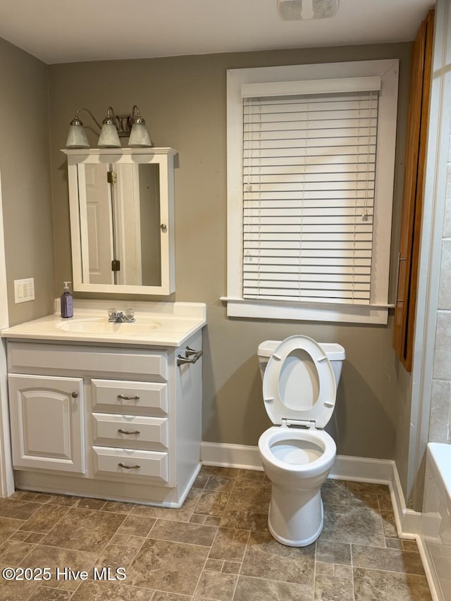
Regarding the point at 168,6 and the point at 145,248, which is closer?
the point at 168,6

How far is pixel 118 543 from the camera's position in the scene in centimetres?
210

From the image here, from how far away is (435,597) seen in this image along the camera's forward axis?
1771mm

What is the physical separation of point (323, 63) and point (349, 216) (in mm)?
798

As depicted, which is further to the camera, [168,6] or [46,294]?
[46,294]

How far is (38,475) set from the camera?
2504 millimetres

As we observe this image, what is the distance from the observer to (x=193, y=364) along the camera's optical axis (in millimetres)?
2607

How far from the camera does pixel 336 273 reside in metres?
2.54

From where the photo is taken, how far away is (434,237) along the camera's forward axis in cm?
199

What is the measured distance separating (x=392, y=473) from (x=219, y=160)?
77.6 inches

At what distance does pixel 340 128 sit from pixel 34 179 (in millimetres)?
1679

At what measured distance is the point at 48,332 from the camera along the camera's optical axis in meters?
2.31

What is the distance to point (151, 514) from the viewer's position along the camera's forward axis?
2326mm

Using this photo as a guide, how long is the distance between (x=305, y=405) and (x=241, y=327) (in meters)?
0.58

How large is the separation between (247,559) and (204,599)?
28 centimetres

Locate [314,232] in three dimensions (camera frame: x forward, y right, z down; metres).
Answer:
(2.54, 0.48, -0.36)

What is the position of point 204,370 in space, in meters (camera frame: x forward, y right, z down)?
(2.78, -0.13, 0.41)

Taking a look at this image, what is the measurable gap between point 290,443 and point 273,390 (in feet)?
0.89

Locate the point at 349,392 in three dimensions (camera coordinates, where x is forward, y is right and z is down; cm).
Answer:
(262, 69, 51)

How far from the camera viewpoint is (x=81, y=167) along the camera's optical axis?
2691mm
